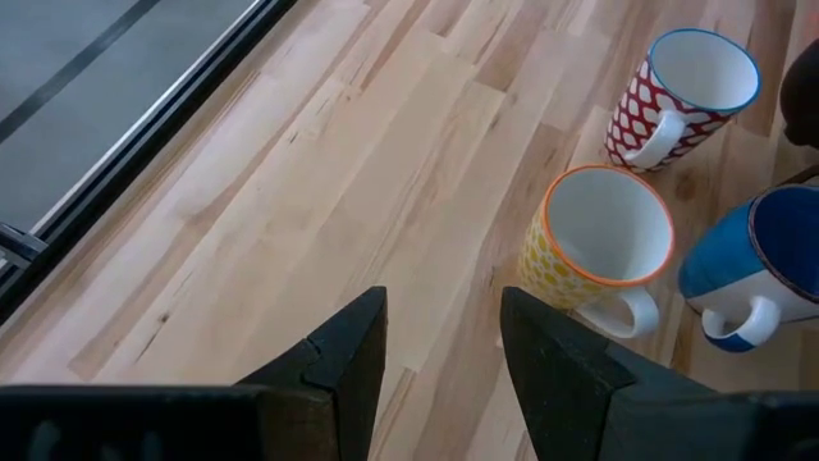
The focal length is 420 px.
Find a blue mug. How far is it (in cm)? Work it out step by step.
Position in the image: (749, 270)
Opposite edges: (735, 209), (790, 321)
Apparent size = √((790 − 735)² + (321 − 209)²) = 125 px
Real size ≈ 7.8 cm
Depth = focal length × real size ÷ apparent size = 420 × 7.8 ÷ 125 = 26.2 cm
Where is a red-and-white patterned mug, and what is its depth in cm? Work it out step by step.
Position in the image: (695, 83)
Opposite edges: (643, 60), (704, 138)
Apparent size = √((704 − 643)² + (138 − 60)²) = 99 px
Real size ≈ 7.8 cm
Depth = focal length × real size ÷ apparent size = 420 × 7.8 ÷ 99 = 33.1 cm
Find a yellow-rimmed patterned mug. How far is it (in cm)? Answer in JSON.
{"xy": [598, 243], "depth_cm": 33.4}
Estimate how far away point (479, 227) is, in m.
0.377
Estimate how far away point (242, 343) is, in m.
0.331
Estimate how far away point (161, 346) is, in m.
0.328
